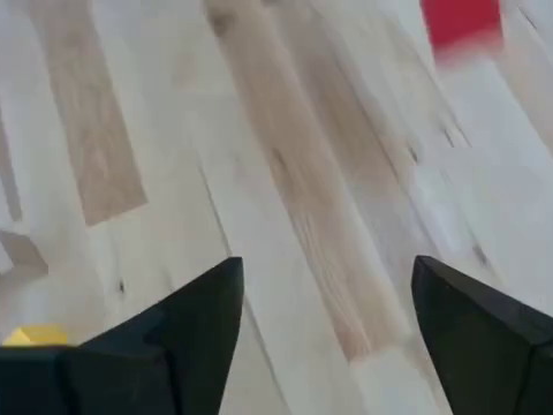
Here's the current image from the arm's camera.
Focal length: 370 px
the surface at (295,274) camera depth - 238 millimeters
the surface at (452,150) camera range - 246 millimeters
distance from the surface at (452,150) to the surface at (295,274) - 133 millimeters
the surface at (522,197) or the surface at (44,240) nearer camera - The surface at (522,197)
sensor-to-surface at (516,21) distance - 263 millimeters
the surface at (538,102) z-depth - 246 millimeters
distance camera to the surface at (384,289) - 229 millimeters
Distance (the surface at (522,197), the surface at (538,102)) - 70 millimeters
